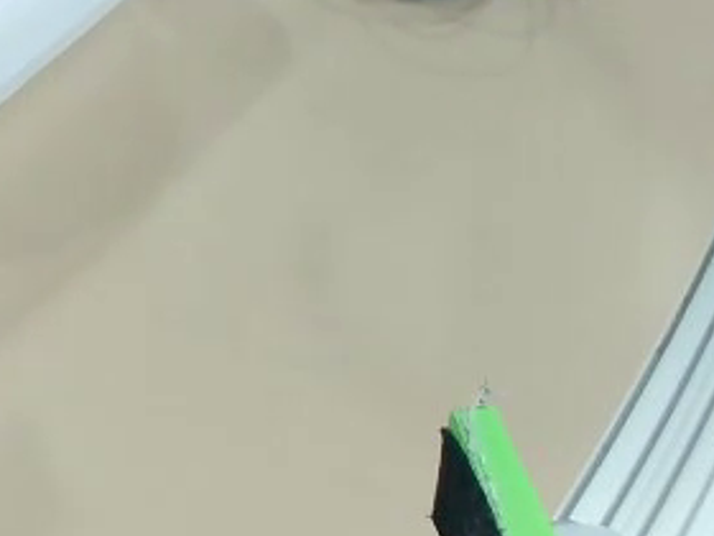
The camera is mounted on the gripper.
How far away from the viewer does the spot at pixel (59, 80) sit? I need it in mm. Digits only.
508
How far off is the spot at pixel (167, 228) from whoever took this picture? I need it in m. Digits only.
0.487
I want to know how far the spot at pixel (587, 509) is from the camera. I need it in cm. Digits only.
63.8
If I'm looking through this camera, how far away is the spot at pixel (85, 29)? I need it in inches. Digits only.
20.5
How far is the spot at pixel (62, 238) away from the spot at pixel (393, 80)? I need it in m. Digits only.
0.222
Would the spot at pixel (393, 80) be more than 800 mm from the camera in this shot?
no
